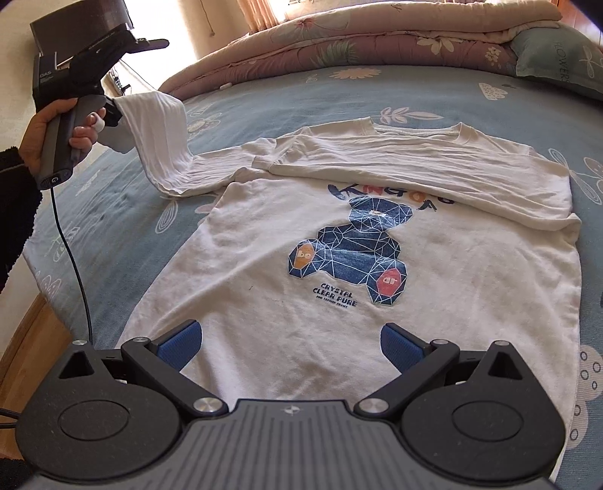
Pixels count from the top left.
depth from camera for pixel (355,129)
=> Roughly 40.1cm from the viewpoint.
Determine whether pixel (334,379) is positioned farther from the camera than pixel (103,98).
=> No
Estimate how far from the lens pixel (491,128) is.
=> Looks like 32.5cm.
